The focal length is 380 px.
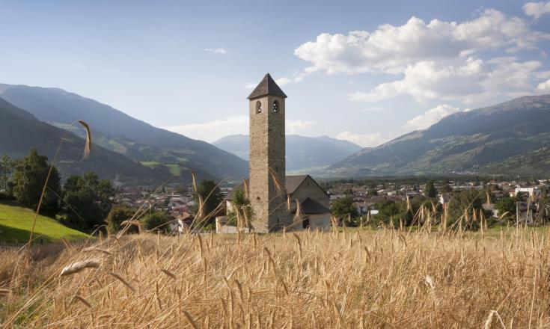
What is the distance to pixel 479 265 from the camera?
4.05m

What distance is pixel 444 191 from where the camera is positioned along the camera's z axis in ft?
173

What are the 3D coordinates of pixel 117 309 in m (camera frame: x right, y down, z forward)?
(-0.95, 0.87, 2.32)

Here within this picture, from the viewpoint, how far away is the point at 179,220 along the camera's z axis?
4.00m

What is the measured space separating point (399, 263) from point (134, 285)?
2527 mm

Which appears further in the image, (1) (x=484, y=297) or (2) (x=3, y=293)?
(1) (x=484, y=297)

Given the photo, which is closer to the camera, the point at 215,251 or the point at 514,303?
the point at 514,303

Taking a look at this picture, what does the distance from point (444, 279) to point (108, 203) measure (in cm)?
4698

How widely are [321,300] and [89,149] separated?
150 cm

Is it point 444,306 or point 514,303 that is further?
point 514,303

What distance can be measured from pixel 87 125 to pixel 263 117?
34941mm

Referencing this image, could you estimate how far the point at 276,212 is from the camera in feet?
123

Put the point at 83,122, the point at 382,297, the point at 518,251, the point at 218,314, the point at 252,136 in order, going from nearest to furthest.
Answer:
the point at 83,122 < the point at 218,314 < the point at 382,297 < the point at 518,251 < the point at 252,136

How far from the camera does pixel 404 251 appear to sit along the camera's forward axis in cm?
388

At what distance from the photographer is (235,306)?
98.8 inches

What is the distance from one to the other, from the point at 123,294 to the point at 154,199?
1.60m

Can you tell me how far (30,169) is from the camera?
3488 cm

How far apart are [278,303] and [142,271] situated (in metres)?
1.71

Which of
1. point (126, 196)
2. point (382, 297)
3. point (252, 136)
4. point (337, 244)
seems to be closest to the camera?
point (382, 297)

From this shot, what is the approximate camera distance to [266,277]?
3318 mm

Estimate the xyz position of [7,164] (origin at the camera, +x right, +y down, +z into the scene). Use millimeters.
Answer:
(-35367, -50, 50906)

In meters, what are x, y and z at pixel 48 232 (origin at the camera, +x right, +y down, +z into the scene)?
(-12.38, 3.70, 21.00)

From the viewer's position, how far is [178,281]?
261cm
